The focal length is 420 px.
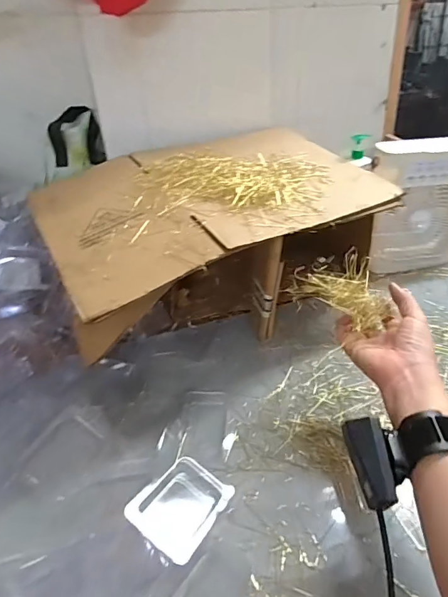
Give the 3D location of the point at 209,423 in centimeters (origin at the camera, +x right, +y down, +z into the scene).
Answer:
(-1.5, 15.8, 57.7)

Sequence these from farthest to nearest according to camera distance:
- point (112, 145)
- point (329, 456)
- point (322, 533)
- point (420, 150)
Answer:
1. point (112, 145)
2. point (420, 150)
3. point (329, 456)
4. point (322, 533)

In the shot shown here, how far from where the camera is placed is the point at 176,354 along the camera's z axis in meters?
0.68

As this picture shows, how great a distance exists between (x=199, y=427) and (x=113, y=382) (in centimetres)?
14.3

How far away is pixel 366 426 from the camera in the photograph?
1.271 feet

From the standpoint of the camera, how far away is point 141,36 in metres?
0.70

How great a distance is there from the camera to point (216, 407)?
597 mm

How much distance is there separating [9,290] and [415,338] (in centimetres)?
54.7

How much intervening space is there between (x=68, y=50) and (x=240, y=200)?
537 mm

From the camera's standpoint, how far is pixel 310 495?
1.619 ft

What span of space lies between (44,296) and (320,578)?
51.5 cm

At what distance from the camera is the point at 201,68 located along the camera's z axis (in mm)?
780

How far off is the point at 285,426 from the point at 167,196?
0.35 metres

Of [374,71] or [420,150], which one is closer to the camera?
[420,150]

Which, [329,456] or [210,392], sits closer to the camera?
[329,456]

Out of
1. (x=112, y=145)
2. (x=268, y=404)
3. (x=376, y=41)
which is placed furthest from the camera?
(x=376, y=41)

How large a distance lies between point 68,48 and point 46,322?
0.55 m

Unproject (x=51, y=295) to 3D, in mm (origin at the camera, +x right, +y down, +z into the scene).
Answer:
(-262, -10, 680)

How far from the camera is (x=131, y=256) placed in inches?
21.48

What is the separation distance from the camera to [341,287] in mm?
504

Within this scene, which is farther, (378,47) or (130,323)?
(378,47)

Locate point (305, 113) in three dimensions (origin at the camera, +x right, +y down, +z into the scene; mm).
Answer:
(195, -443, 956)

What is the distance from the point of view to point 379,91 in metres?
1.02
